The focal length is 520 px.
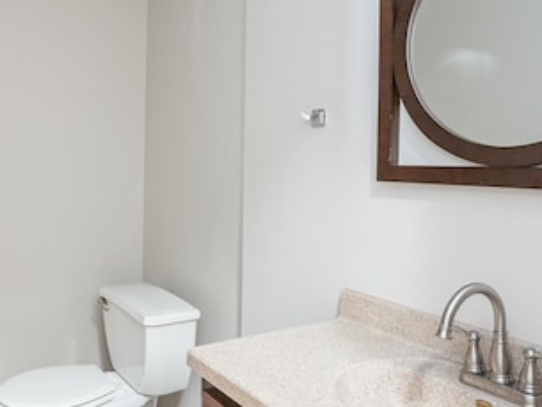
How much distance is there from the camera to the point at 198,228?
2150mm

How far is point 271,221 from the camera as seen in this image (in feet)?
5.68

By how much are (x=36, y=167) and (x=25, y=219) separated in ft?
0.77

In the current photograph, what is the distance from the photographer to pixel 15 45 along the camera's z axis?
2119mm

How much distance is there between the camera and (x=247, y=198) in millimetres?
1826

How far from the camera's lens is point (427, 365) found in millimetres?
1190

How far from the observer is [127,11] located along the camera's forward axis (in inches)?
95.7

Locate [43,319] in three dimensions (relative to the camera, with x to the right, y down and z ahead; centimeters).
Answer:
(-103, 52, 229)

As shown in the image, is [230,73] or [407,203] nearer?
[407,203]

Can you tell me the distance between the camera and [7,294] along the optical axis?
219cm

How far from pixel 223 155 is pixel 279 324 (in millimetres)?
664

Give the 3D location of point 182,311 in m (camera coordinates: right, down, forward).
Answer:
(-0.35, 0.41, 2.01)

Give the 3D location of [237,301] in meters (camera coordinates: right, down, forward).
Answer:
(-0.13, 0.35, 1.95)

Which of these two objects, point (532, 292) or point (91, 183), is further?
point (91, 183)

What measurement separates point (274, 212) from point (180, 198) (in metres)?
0.69

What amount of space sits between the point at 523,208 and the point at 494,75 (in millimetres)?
284

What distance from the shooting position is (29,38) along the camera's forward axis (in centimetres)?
215

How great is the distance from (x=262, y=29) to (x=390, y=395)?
1161mm

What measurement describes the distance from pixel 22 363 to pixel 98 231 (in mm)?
662

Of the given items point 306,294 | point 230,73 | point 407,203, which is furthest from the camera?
point 230,73

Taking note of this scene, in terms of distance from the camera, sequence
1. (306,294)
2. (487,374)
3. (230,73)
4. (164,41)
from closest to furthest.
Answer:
(487,374)
(306,294)
(230,73)
(164,41)

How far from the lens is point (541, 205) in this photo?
3.59 feet

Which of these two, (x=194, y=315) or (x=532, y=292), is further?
(x=194, y=315)
